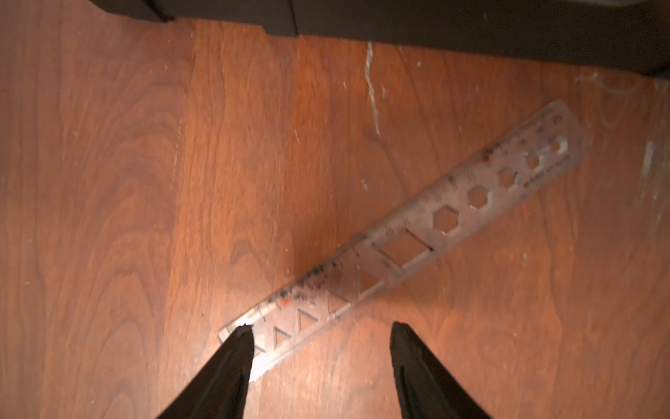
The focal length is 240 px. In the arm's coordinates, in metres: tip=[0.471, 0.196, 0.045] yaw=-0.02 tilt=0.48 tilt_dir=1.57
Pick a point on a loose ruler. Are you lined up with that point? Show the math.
Loose ruler: at (344, 270)
Spot straight below the gripper: (328, 308)
Error right in the picture ≈ 0.009 m
Error up in the picture ≈ 0.019 m
Picture right, in the arm's axes = (cos(yaw), sin(yaw)) = (cos(-0.02), sin(-0.02)) = (1.000, -0.020)
Picture up, in the arm's axes = (-sin(yaw), cos(yaw)) = (0.020, 1.000)
Move = error right * picture right + error up * picture up = 0.009 * (1.000, -0.020) + 0.019 * (0.020, 1.000) = (0.009, 0.019) m
Goal = tip + move = (0.471, 0.196) + (0.009, 0.019) = (0.480, 0.215) m
Distance to move = sqrt(0.009^2 + 0.019^2) = 0.021 m
Lined up (within 0.02 m)? 0.021 >= 0.02, so no
